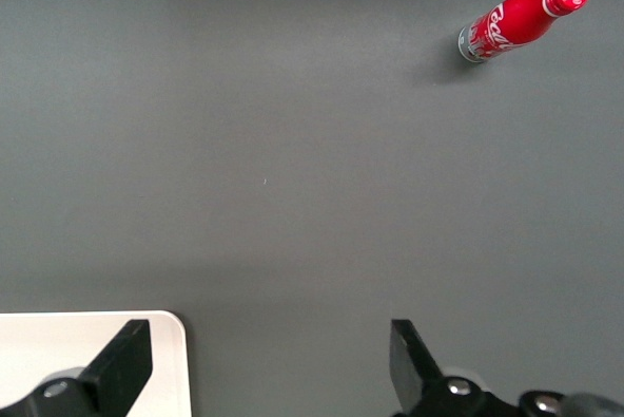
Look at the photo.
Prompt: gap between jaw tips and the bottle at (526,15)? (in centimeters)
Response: About 38.8 cm from the bottle at (526,15).

